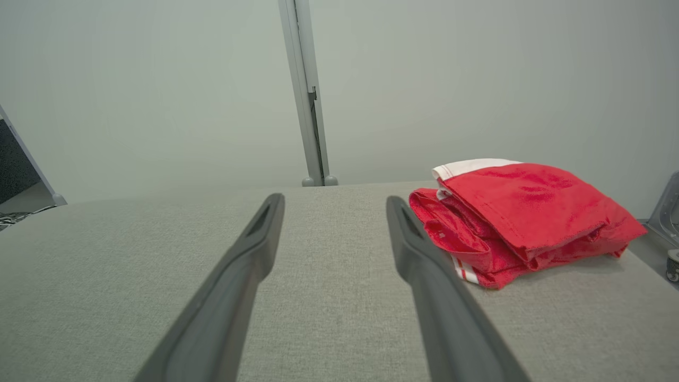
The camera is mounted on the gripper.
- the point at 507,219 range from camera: 264 mm
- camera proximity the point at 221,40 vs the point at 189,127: the point at 221,40
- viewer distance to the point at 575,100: 611 mm
